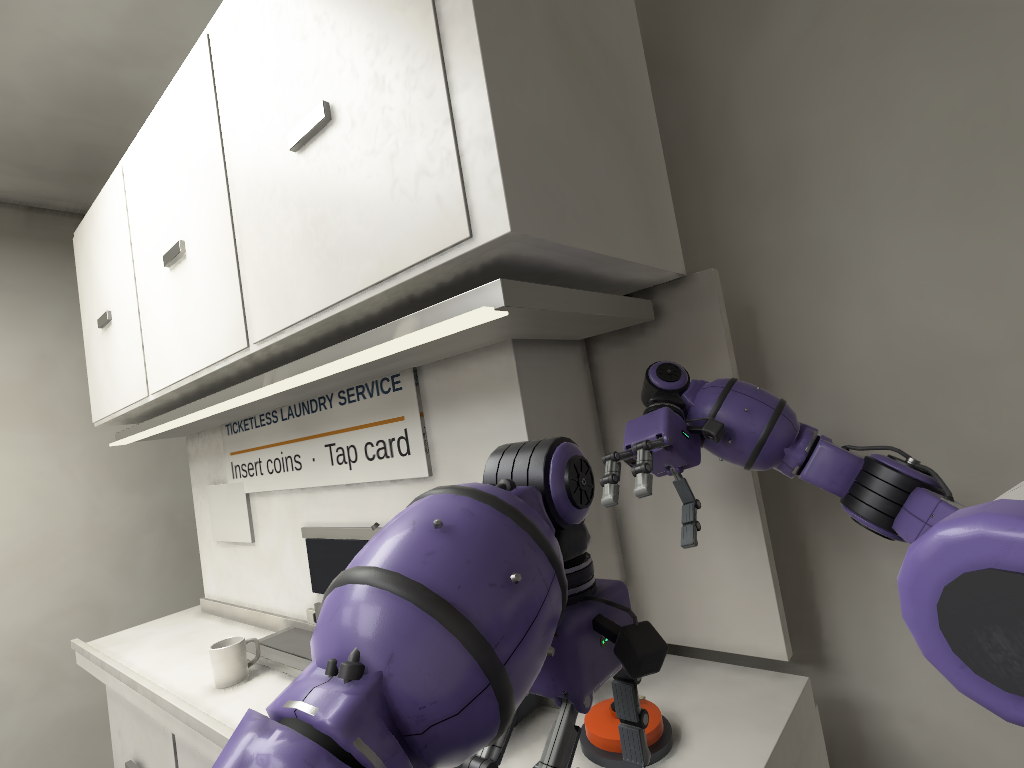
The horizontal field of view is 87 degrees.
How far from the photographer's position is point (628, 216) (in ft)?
2.932

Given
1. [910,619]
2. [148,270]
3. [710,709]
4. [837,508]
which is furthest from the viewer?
[148,270]

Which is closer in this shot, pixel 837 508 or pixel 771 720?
pixel 771 720

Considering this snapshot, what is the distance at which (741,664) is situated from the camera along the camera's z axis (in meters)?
1.191

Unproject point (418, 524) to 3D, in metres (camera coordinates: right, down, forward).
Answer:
(-0.051, 0.077, 0.298)

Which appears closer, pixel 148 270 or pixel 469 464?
pixel 469 464

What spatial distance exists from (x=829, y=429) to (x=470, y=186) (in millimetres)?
839

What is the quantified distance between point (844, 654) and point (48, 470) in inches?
116.88

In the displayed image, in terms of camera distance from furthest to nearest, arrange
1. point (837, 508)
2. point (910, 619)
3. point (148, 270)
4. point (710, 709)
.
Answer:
point (148, 270)
point (837, 508)
point (710, 709)
point (910, 619)

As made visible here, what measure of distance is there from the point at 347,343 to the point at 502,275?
1.069 ft

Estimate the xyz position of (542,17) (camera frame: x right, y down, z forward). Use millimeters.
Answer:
(44, -534, 791)

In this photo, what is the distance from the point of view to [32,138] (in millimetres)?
2010

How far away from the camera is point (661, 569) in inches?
43.61

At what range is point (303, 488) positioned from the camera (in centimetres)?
153.6

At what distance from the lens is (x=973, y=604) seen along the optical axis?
196 millimetres

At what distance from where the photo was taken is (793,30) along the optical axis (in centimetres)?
106.2

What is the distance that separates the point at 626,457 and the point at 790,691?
0.524 m

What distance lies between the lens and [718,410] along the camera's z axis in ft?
2.609

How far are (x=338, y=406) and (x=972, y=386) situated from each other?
1303 millimetres

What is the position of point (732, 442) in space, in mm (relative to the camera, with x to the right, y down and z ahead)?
(321, 85, 789)

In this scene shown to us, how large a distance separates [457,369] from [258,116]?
0.607 metres

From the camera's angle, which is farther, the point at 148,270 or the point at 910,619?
the point at 148,270

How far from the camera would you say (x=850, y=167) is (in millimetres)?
1013
